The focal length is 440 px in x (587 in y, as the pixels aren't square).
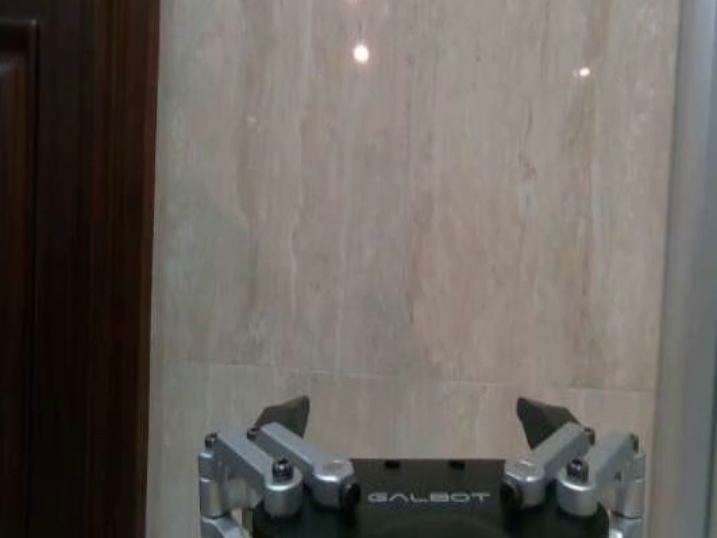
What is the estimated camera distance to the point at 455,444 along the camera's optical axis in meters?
0.429

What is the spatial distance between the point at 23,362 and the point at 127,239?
24.9cm

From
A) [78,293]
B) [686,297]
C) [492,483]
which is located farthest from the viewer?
[78,293]

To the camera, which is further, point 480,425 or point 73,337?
point 73,337

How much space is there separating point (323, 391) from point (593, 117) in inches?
13.30

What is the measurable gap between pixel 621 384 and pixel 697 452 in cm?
7.5

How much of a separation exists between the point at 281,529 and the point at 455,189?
34.1 cm

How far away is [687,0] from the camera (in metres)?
0.401

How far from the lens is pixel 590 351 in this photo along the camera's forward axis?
42.4 cm

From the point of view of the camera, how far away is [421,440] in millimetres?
430

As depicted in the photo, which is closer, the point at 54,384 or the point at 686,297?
the point at 686,297

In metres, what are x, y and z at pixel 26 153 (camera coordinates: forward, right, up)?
(0.534, -0.382, 0.101)

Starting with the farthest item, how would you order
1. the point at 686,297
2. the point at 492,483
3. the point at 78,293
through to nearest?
the point at 78,293
the point at 686,297
the point at 492,483

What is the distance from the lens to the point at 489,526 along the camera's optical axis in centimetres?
11.9

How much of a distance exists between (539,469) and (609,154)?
0.372 meters

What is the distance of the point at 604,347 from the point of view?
0.424 m

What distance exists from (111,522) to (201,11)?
36.6cm

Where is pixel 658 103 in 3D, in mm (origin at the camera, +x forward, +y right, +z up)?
(415, 304, 126)

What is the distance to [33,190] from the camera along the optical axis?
535 millimetres

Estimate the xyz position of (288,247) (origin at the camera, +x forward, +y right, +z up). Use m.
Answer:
(0.428, -0.066, 0.016)

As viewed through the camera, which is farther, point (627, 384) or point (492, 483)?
point (627, 384)

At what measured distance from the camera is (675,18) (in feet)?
1.350

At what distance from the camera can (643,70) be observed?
16.32 inches
